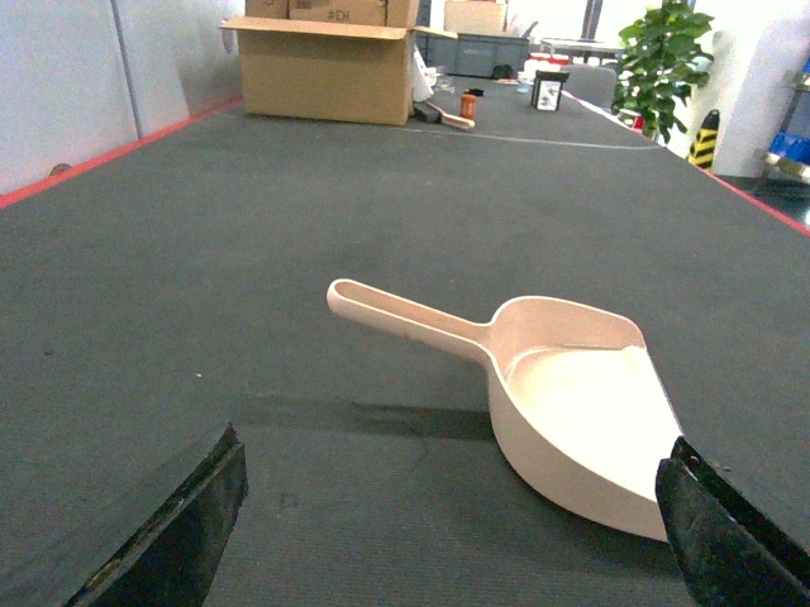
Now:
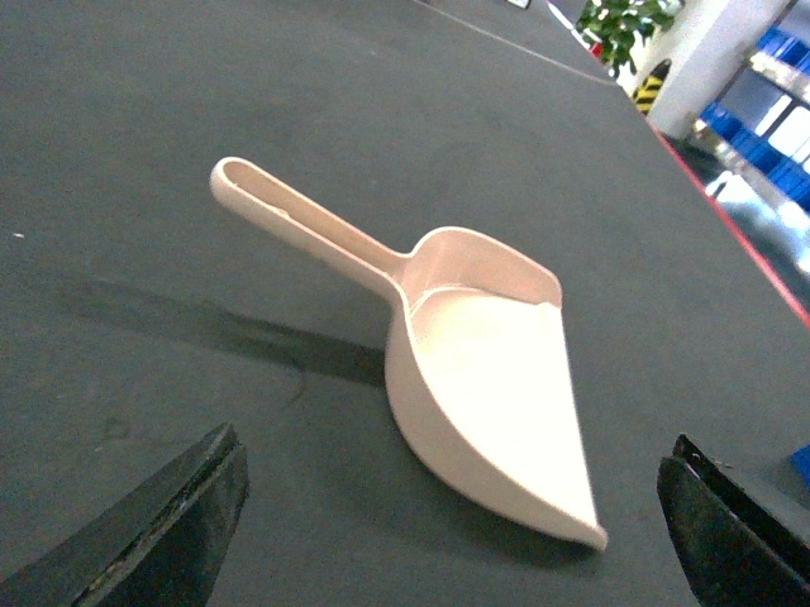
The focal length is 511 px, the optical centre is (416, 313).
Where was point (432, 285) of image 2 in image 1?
[519, 350]
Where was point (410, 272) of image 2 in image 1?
[495, 339]
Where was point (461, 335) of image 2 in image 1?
[555, 387]
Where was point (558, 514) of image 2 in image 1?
hidden
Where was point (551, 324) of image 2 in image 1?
[640, 363]
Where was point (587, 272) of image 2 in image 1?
[668, 313]
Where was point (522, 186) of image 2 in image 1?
[586, 255]
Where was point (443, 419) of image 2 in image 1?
[546, 444]
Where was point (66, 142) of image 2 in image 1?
[217, 306]
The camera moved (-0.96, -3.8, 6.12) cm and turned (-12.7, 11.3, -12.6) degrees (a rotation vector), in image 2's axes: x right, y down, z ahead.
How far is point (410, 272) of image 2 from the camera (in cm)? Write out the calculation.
Match in image 1: (495, 339)
Lens distortion: small
Without the rotation = (495, 339) rotated by (12.7, -11.3, 12.6) degrees = (399, 231)
Parallax in y = 231 - 272 = -41 px
Pixels from centre = 231 - 313 = -82 px
Depth = (focal length × move down - pixels from centre × move ahead) / parallax = (511 × (-3.8) - (-82) × 6.12) / (-41) = (-1941.8 - (-501.84)) / (-41) = -1439.96 / (-41) = 35.1 cm
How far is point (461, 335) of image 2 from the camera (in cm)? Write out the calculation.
Match in image 1: (555, 387)
Lens distortion: small
Without the rotation = (555, 387) rotated by (12.7, -11.3, 12.6) degrees = (444, 290)
Parallax in y = 290 - 335 = -45 px
Pixels from centre = 290 - 313 = -23 px
Depth = (focal length × move down - pixels from centre × move ahead) / parallax = (511 × (-3.8) - (-23) × 6.12) / (-45) = (-1941.8 - (-140.76)) / (-45) = -1801.04 / (-45) = 40.0 cm
